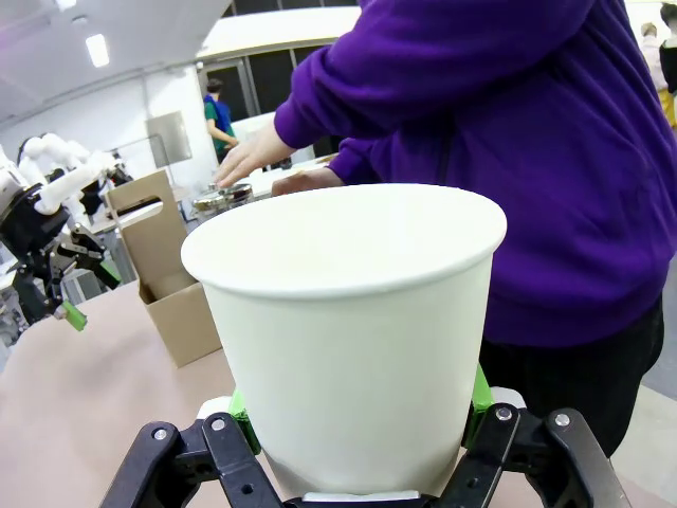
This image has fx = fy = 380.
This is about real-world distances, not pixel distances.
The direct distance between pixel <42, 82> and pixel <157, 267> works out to 198.2 inches.
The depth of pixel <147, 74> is 200.7 inches.
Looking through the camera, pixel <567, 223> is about 10.1 inches away.
